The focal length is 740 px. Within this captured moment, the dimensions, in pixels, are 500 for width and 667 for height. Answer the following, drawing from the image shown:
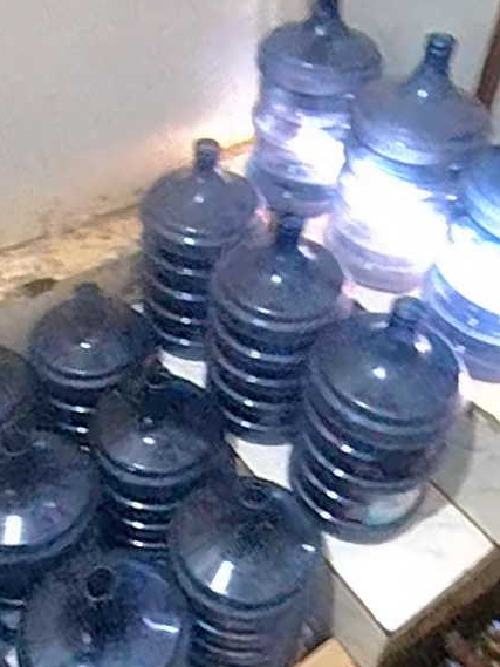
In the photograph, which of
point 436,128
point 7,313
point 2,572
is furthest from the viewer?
point 7,313

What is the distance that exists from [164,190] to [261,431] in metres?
0.555

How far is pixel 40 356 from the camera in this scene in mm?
1493

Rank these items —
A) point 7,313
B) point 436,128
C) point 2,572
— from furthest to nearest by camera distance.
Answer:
point 7,313 → point 436,128 → point 2,572

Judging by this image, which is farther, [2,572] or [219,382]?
[219,382]

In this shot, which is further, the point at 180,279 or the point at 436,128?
the point at 180,279

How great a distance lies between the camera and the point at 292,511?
135.9 centimetres

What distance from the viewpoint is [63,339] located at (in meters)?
1.508

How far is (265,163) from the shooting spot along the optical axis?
1.711m

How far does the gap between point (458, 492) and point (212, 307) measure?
57.7 centimetres

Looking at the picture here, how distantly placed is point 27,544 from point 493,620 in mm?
1089

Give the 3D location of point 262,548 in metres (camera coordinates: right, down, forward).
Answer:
(0.021, 0.361, 1.290)

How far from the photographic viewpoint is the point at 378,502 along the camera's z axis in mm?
1311

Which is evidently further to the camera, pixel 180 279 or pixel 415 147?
pixel 180 279

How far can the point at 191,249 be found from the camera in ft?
4.872

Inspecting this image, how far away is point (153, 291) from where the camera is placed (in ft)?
5.295

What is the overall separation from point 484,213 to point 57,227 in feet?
2.998

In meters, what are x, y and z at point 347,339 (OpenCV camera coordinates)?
(0.163, 0.009, 1.261)

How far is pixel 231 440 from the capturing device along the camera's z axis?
5.044 ft

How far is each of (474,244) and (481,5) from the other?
546 millimetres

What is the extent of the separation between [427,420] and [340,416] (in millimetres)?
146

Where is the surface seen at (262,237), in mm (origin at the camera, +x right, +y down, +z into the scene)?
(25, -185, 1423)

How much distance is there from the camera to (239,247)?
4.713 feet
